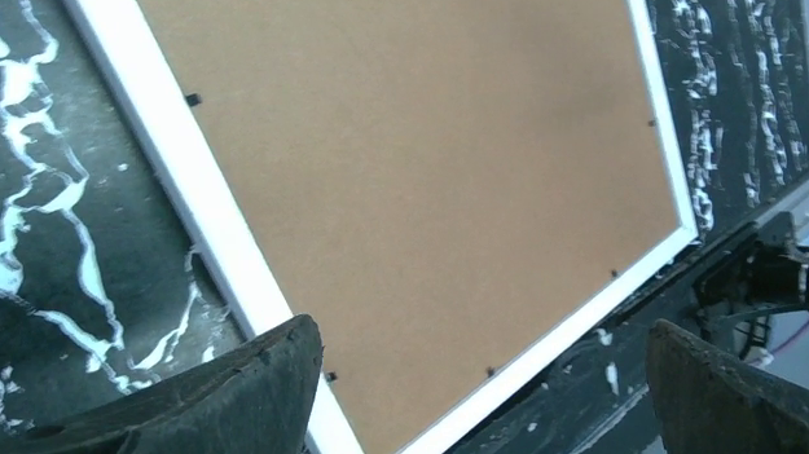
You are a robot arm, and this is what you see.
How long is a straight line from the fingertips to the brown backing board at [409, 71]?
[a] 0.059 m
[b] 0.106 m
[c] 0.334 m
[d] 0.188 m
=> d
